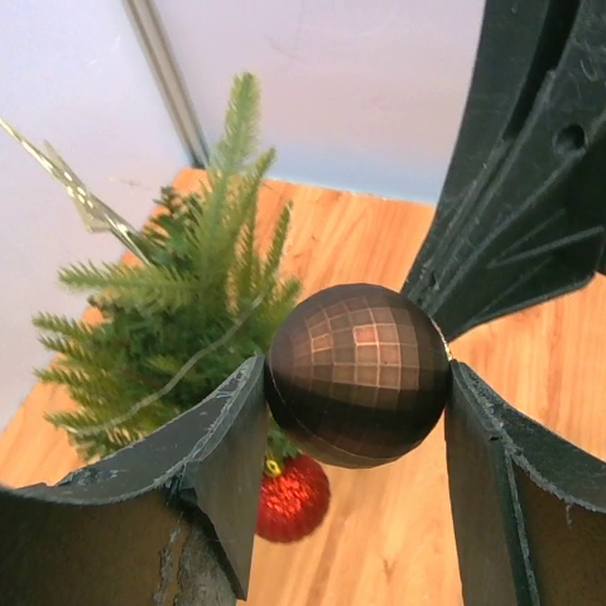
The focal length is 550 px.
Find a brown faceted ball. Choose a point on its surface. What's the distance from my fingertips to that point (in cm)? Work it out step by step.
Where the fingertips would meet: pixel (358, 372), depth ≈ 14.9 cm
Brown faceted ball: pixel (359, 359), depth ≈ 12.4 cm
Forward = object depth − fingertip depth = 12.4 − 14.9 = -2.5 cm
Right of the fingertips ≈ 0.0 cm
Down from the fingertips ≈ -0.6 cm
Distance = √(forward² + right² + down²) = √((-2.5)² + 0.0² + (-0.6)²) = 2.6 cm
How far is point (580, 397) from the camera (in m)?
0.64
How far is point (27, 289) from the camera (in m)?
0.67
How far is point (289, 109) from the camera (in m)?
0.82
